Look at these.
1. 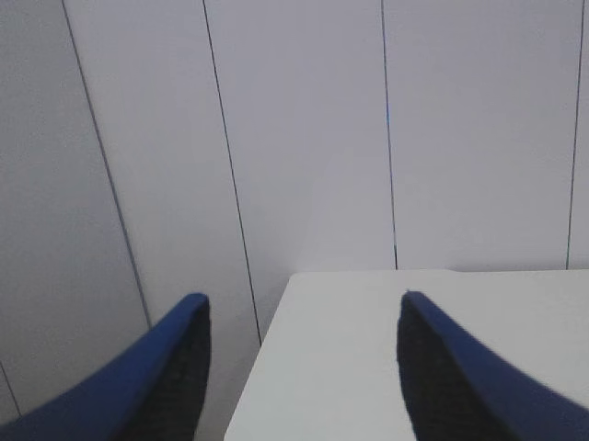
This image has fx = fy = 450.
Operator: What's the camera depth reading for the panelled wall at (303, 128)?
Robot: 108.1 cm
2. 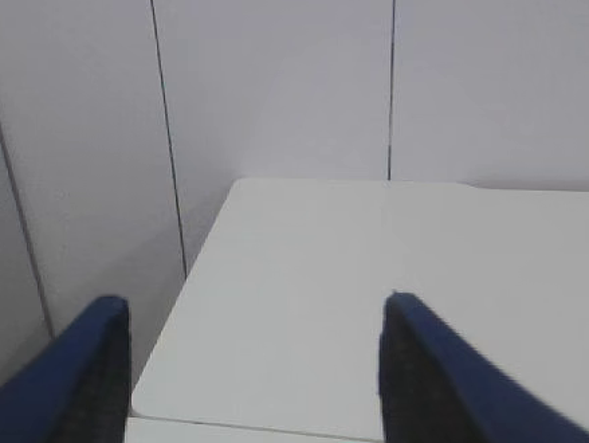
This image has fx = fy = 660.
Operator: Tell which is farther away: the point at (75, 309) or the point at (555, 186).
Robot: the point at (75, 309)
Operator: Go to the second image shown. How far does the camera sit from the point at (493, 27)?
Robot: 103.2 cm
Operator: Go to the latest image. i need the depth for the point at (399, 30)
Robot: 104.6 cm
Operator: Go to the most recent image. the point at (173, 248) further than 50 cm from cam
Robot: yes
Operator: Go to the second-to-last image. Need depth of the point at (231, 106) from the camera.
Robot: 109.3 cm
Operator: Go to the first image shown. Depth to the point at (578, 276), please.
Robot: 104.2 cm
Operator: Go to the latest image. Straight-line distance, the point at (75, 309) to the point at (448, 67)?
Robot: 91.0 cm
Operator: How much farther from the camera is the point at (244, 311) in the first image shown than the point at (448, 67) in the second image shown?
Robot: 21.2 cm
